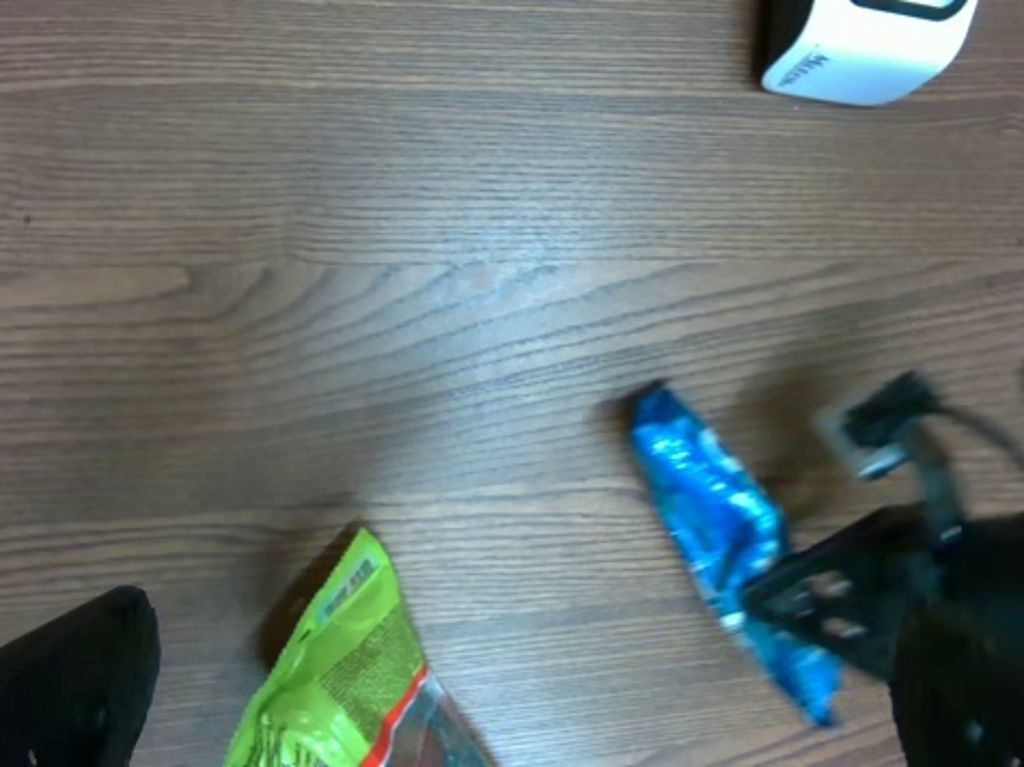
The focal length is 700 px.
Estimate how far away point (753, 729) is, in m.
0.424
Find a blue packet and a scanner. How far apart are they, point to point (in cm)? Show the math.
Blue packet: at (729, 541), depth: about 37.1 cm
Scanner: at (867, 35), depth: about 34.3 cm
Gap in the image plane: about 26.4 cm
Depth gap = 37.1 - 34.3 = 2.8 cm
Distance = sqrt(gap in the image plane^2 + depth gap^2) = sqrt(26.4^2 + 2.8^2) = 26.5 cm
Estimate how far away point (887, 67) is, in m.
0.362
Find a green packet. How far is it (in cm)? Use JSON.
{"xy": [352, 684], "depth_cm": 31.3}
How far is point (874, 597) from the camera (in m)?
0.302
